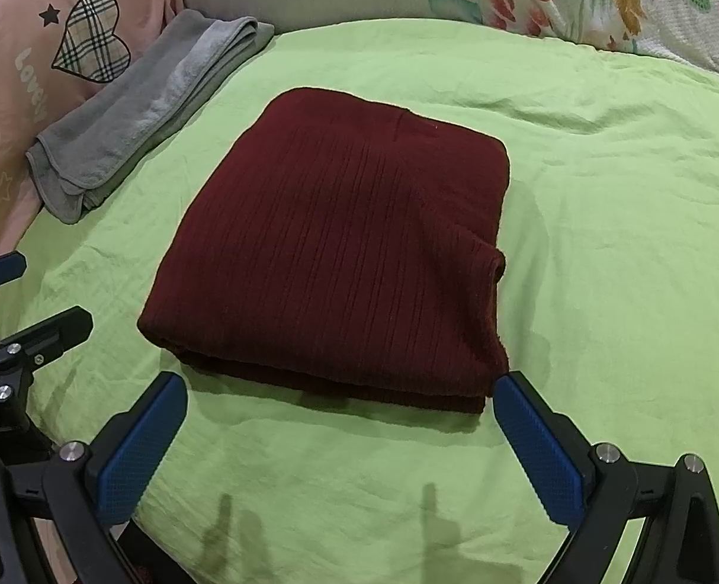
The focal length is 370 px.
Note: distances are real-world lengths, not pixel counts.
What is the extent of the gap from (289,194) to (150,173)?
0.320m

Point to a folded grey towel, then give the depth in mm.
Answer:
(148, 116), 445 mm

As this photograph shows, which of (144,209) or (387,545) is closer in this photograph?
(387,545)

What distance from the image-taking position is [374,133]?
28.7cm

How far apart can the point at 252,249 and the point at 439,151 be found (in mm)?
157

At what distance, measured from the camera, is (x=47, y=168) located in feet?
1.431

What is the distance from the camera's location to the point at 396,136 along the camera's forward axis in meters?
0.287

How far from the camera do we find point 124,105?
0.477 metres

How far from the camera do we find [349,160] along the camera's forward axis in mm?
251

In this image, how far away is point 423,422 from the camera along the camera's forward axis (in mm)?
202

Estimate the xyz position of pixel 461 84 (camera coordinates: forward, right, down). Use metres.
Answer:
(0.365, 0.122, -0.238)

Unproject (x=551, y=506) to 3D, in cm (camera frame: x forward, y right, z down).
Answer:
(7.3, 5.0, 5.6)

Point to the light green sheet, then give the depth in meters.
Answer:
(639,247), 0.218 meters

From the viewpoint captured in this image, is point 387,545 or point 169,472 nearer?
point 387,545

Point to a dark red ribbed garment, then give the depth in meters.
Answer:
(343,247), 0.214 meters

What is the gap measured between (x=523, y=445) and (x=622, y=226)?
0.767 ft

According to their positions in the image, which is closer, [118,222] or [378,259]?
[378,259]

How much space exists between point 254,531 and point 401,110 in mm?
352

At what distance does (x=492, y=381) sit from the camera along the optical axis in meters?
0.167

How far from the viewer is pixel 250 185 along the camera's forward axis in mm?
242
